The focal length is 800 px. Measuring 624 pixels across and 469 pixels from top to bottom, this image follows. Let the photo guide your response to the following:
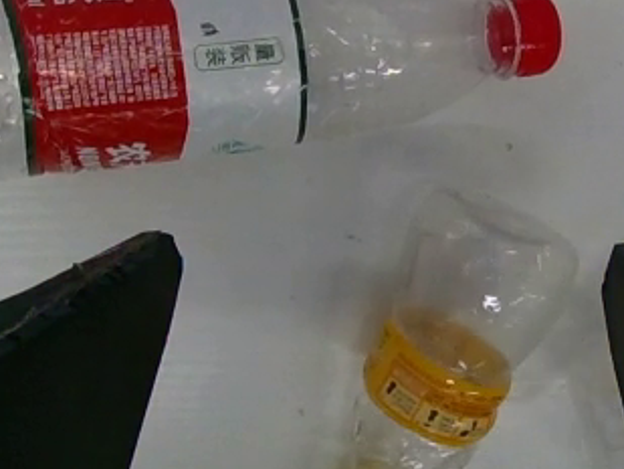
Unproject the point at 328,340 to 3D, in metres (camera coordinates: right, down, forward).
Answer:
(0.007, 0.043, 0.336)

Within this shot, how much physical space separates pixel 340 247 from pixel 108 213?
3.54 inches

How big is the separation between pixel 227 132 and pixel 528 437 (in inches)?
8.40

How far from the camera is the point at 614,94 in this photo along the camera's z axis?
1.101ft

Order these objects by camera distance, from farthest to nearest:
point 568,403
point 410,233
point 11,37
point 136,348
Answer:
point 568,403 → point 410,233 → point 11,37 → point 136,348

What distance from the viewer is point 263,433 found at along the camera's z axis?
13.37 inches

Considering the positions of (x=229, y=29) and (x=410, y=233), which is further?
(x=410, y=233)

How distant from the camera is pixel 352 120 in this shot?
0.868 feet

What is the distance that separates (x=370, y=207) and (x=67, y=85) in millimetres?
135

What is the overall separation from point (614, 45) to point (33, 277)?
0.832ft

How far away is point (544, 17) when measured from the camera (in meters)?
0.276

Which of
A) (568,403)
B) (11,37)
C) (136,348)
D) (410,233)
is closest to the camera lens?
(136,348)

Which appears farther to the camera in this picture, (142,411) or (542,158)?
(542,158)

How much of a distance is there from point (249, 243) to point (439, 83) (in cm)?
9.9

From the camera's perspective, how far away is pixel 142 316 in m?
0.141

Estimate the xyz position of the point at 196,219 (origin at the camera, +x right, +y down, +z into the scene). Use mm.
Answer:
(-43, -6, 312)

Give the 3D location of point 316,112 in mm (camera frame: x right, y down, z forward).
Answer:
(2, -39, 255)

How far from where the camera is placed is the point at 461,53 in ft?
0.902

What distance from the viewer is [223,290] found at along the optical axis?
1.053 ft

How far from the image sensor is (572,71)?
1.079ft

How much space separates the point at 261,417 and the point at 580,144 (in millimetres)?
179

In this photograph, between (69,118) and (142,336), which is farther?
(69,118)

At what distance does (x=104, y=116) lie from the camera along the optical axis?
0.781ft
